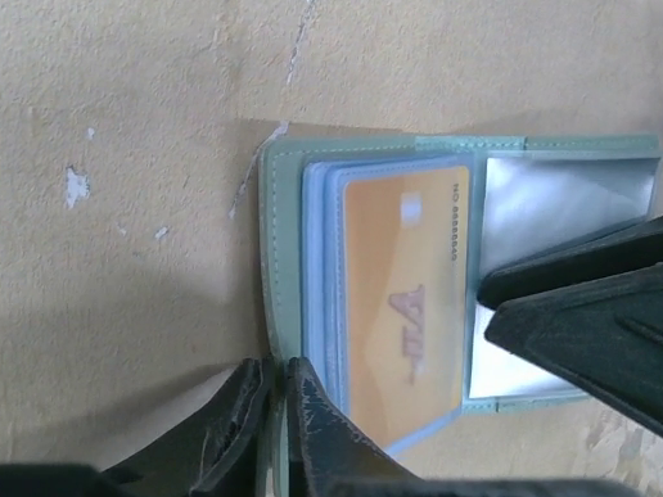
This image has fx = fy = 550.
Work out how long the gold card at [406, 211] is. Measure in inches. approx. 3.4 in
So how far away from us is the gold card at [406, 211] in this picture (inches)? approx. 6.6 in
